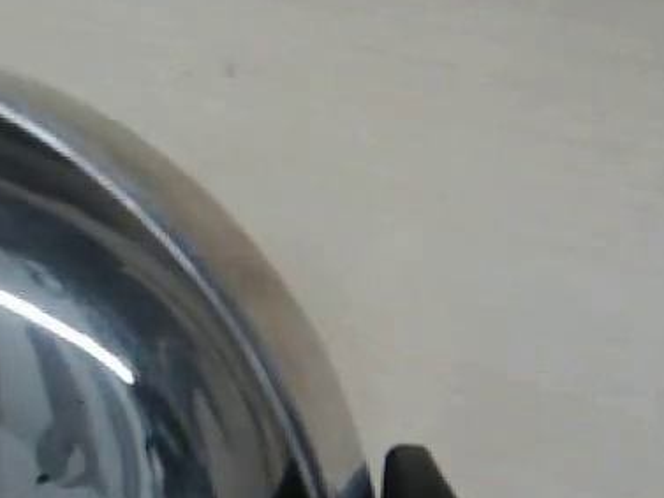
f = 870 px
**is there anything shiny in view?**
Yes, there's a shiny, reflective metal object.

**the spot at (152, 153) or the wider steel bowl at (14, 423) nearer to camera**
The wider steel bowl at (14, 423)

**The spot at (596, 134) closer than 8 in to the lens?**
Yes

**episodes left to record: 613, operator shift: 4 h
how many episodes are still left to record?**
There are 613 episodes left to record.

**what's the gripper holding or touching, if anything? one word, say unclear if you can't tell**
Unclear

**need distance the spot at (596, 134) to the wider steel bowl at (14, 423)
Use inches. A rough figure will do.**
4 in

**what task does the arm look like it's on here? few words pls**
Possibly handling a metal bowl

